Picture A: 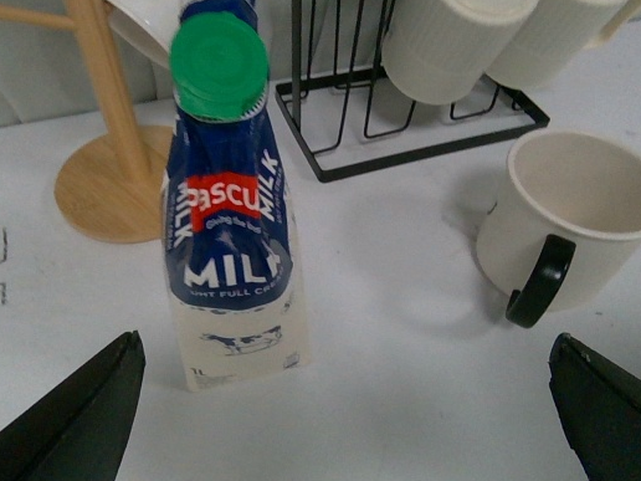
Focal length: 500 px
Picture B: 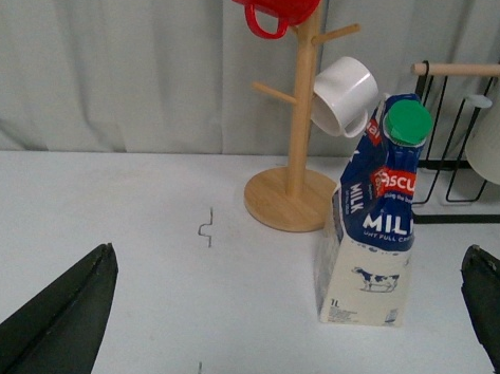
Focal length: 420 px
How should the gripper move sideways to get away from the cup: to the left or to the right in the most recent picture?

left

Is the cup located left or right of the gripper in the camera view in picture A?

right

